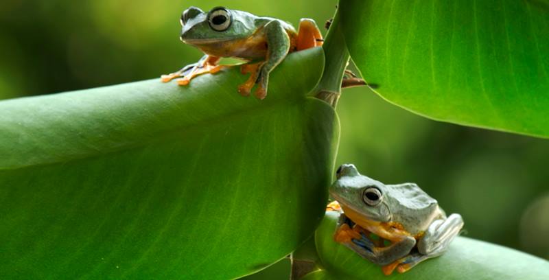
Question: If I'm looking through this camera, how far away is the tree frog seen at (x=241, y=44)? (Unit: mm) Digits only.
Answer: 383

